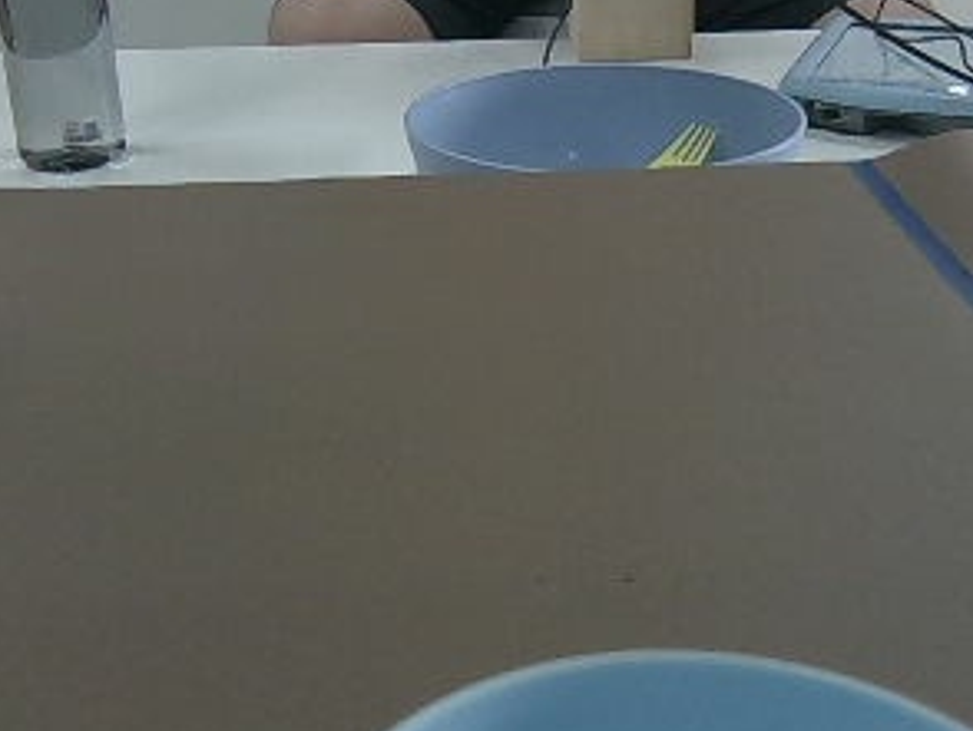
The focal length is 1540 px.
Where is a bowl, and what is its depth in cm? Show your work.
Location: (537, 117)
Opposite edges: (405, 121), (802, 112)
Apparent size = sqrt((802 - 405)^2 + (121 - 112)^2) = 397 px
True size ≈ 19.9 cm
Distance from the camera = focal length * true size / apparent size = 1540 * 19.9 / 397 = 77.2 cm
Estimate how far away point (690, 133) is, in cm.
82.6
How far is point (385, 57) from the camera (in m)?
1.254
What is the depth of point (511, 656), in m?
0.349
